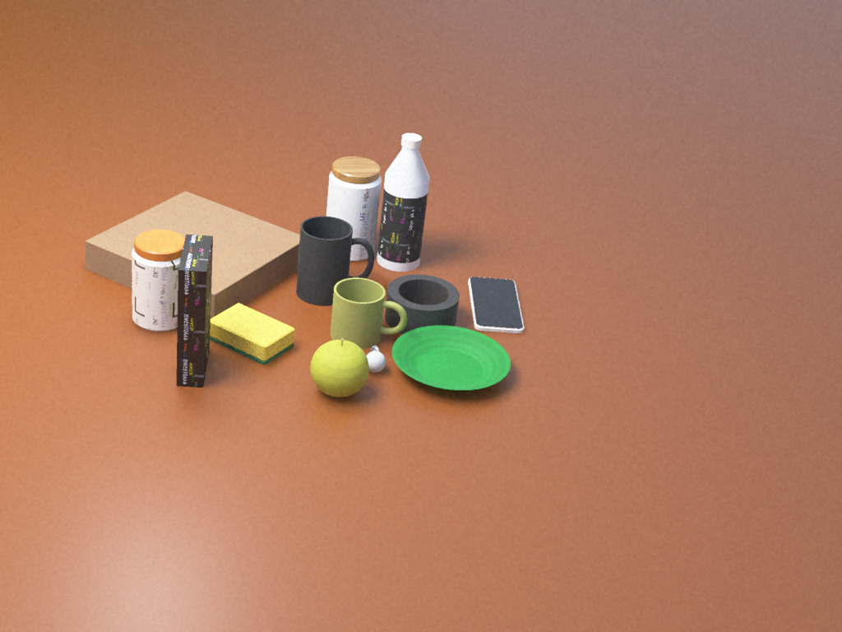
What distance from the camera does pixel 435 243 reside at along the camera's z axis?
2.225 meters

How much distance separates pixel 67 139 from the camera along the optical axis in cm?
242.5

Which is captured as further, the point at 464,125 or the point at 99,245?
the point at 464,125

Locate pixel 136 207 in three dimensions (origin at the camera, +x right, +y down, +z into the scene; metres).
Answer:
(-0.472, -0.180, 2.223)

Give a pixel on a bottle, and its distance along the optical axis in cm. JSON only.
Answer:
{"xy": [404, 208], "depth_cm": 207.4}

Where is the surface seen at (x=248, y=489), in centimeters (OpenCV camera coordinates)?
(-20.9, 21.0, 161.9)

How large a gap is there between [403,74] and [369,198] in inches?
34.58

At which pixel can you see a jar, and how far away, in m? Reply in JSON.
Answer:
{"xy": [356, 199], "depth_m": 2.077}

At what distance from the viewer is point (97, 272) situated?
2.020 metres

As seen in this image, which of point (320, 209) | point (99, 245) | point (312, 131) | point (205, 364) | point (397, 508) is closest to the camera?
point (397, 508)

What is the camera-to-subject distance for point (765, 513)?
1.686 m

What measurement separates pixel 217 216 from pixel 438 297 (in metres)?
0.386

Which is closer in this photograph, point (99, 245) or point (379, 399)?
point (379, 399)

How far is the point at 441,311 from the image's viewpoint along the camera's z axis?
194.6 cm

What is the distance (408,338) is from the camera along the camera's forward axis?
6.300 feet

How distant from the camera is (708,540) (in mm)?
1628

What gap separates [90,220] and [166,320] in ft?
1.201

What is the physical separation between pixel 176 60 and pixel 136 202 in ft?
2.227

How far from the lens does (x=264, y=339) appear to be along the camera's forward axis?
1.854 meters
